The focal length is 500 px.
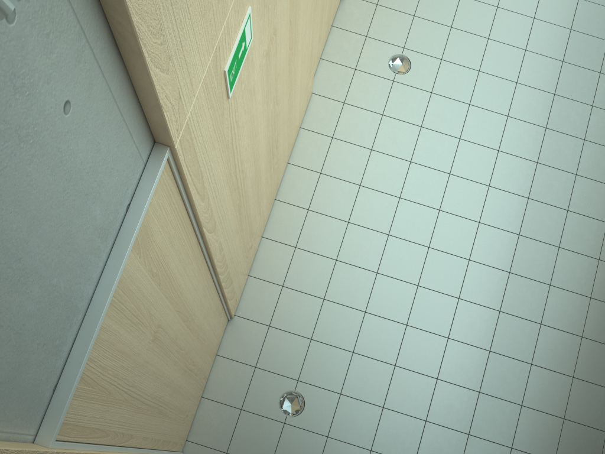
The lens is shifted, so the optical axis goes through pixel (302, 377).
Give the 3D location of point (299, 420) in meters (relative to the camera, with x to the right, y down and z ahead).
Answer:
(-0.02, 0.30, 3.59)

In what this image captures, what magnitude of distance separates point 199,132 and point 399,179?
2453 millimetres

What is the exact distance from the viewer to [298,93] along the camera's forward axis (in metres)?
3.47

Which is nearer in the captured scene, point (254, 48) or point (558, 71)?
point (254, 48)

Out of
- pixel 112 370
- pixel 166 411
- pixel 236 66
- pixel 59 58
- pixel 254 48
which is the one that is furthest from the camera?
pixel 166 411

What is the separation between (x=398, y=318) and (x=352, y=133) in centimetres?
155

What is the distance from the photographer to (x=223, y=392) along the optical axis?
360 centimetres

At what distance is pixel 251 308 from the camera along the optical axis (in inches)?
146

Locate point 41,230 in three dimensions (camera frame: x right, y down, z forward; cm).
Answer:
(-64, -36, 122)

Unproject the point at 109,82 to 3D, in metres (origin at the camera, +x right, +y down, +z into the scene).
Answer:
(-0.51, -0.77, 1.31)

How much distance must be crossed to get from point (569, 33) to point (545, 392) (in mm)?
3079

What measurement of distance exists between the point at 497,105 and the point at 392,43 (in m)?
1.01

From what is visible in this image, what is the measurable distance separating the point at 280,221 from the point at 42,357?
2.73 metres

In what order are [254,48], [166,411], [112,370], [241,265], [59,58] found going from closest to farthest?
1. [59,58]
2. [112,370]
3. [254,48]
4. [166,411]
5. [241,265]

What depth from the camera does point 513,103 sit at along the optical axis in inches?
161

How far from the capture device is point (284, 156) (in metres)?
3.68

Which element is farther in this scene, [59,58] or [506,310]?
[506,310]

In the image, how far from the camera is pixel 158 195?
68.4 inches

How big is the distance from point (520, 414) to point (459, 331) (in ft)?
2.42

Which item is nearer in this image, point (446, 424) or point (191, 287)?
point (191, 287)

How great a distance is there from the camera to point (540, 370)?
3.72m

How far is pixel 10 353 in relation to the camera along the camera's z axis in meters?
1.25

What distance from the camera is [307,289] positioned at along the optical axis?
3752 mm
